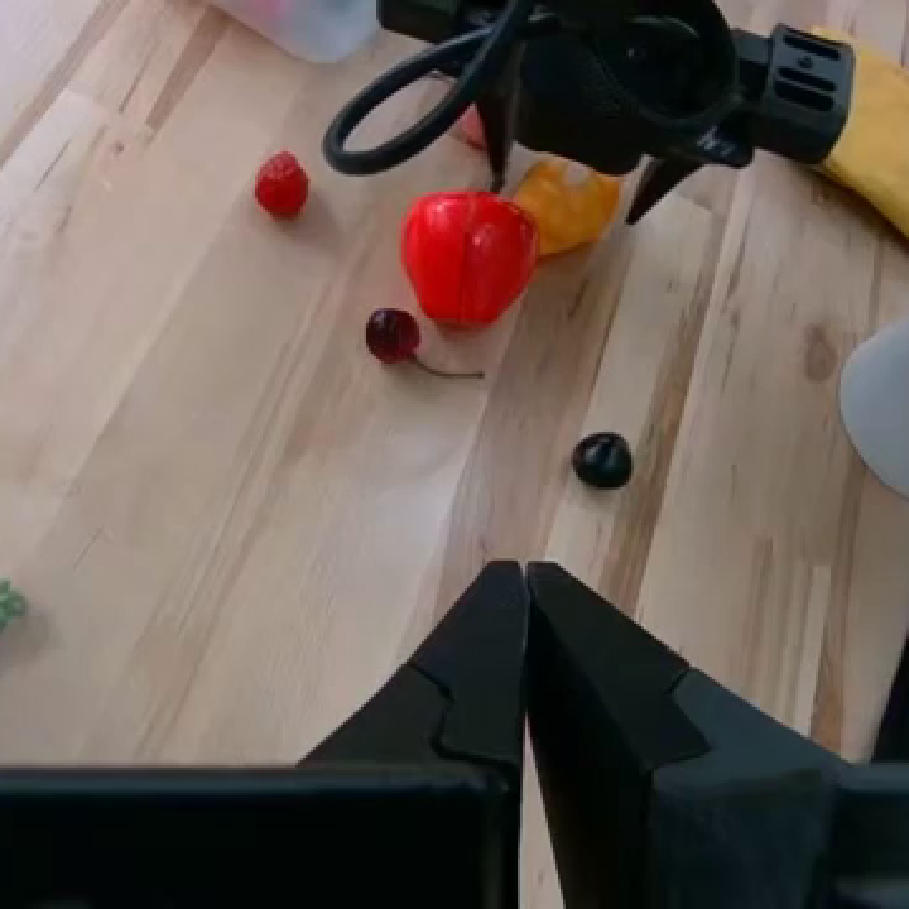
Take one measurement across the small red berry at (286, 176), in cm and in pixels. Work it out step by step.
Actual size ≈ 2.7 cm
Edge pixels: (269, 213), (297, 156)
Apparent size = √((297 - 269)² + (213 - 156)²) = 64 px
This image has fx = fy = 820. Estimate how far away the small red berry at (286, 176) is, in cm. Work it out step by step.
Distance from the camera = focal length × actual size / apparent size = 820 × 2.7 / 64 = 34.6 cm
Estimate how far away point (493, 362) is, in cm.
36.3
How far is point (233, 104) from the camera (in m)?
0.37
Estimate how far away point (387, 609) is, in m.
0.31
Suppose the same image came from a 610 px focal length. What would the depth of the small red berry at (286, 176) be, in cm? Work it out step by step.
Distance from the camera = focal length × actual size / apparent size = 610 × 2.7 / 64 = 25.7 cm
